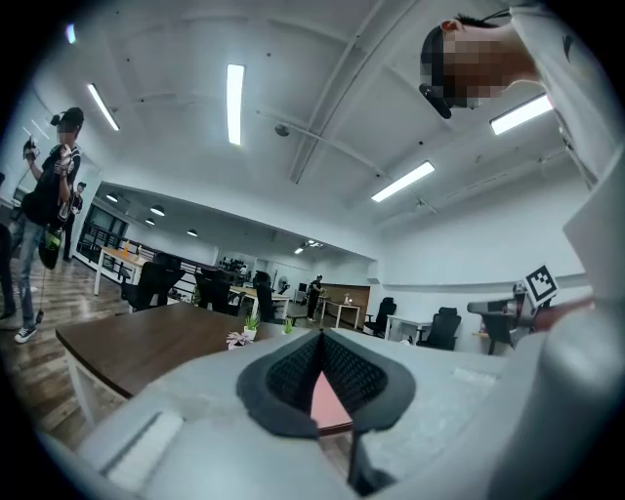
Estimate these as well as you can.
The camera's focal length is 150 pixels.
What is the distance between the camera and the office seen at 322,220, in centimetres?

333.7

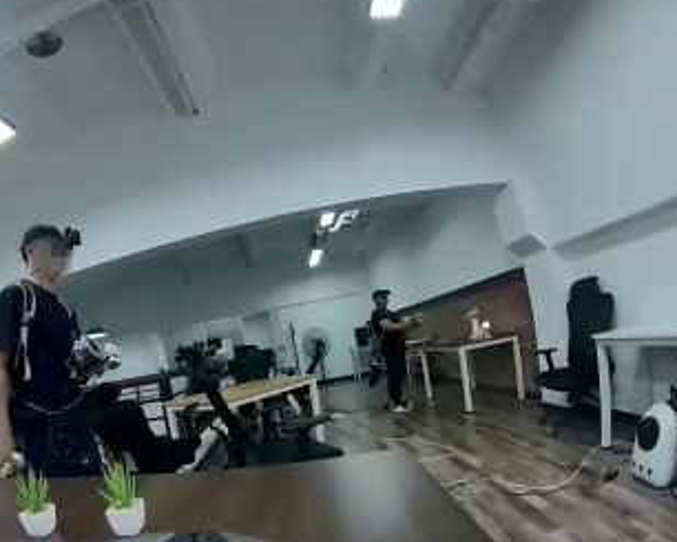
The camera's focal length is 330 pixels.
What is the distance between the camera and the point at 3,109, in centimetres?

186.2

